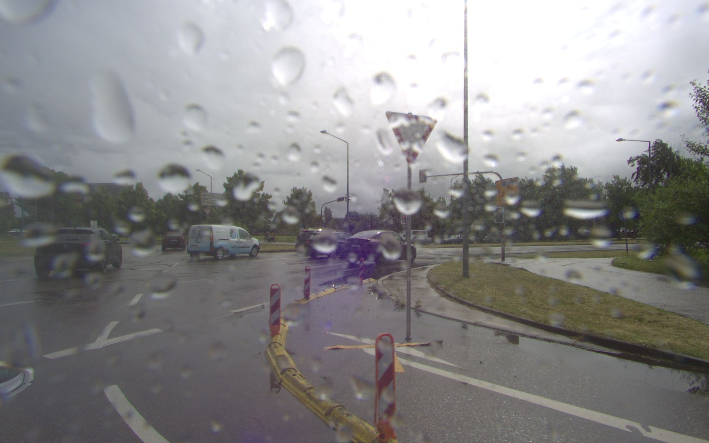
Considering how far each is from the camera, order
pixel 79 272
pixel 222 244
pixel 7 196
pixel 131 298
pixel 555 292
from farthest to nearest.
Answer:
pixel 7 196
pixel 222 244
pixel 79 272
pixel 555 292
pixel 131 298

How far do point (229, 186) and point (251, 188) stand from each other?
3958 mm

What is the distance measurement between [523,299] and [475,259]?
12233 millimetres

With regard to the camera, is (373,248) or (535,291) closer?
(535,291)

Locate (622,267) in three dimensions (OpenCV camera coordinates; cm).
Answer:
(1166, 166, 1581)

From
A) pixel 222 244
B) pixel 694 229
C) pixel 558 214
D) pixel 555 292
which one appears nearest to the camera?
pixel 555 292

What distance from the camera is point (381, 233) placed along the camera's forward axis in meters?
57.6

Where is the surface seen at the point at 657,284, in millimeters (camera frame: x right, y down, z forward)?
(9439, 1690, 11325)

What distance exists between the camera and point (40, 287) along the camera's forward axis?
920cm

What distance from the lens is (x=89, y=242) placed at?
37.3ft

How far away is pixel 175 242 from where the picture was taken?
2714cm

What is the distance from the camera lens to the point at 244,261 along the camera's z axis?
58.6 feet

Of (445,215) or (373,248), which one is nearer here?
(373,248)

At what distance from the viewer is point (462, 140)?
5.07m

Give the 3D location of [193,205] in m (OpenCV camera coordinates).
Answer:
(-24.40, -3.39, 54.80)

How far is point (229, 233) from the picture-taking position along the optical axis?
19727mm

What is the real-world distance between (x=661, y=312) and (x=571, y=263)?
13.1 metres

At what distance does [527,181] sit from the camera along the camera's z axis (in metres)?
61.6

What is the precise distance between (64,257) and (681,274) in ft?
66.5

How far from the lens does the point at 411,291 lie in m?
9.51

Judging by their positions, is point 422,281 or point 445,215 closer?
point 422,281

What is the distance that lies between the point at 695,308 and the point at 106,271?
1708 cm

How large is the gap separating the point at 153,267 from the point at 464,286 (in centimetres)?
1189
